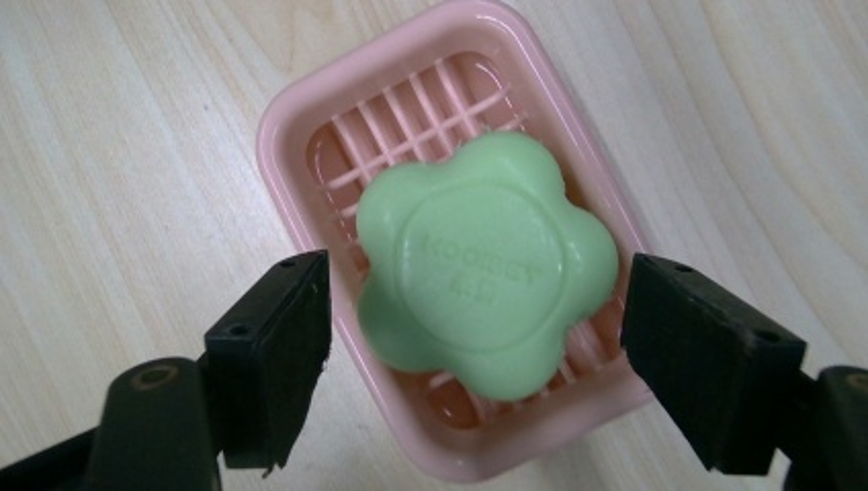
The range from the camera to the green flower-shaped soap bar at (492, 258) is 10 centimeters.
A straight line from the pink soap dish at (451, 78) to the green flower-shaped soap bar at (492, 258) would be 6 centimeters long.
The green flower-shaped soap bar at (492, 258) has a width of 6 centimeters.
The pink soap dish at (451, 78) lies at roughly 14 centimeters from the camera.
